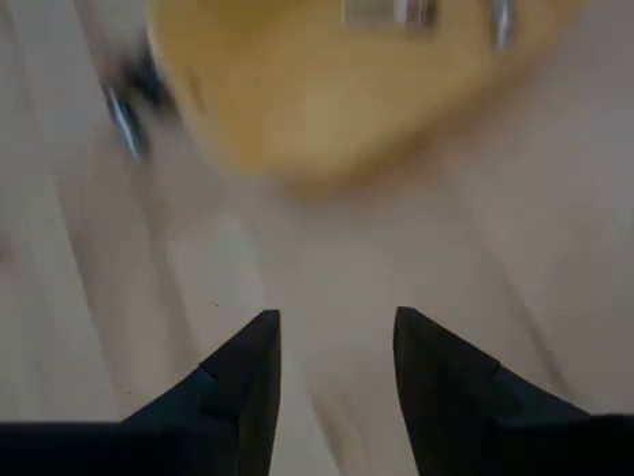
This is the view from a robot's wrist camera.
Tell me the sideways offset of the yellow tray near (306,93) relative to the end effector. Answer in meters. Left: 0.002 metres
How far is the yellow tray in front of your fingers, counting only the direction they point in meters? 0.127 metres
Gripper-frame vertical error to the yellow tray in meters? Up: 0.050 metres
